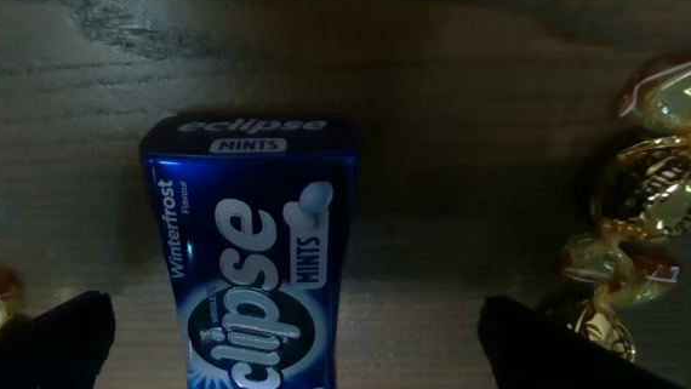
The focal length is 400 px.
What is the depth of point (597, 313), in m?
0.10
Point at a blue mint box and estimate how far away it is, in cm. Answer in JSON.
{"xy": [250, 175], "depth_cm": 6.7}
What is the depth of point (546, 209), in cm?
9.9
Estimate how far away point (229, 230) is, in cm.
7.1
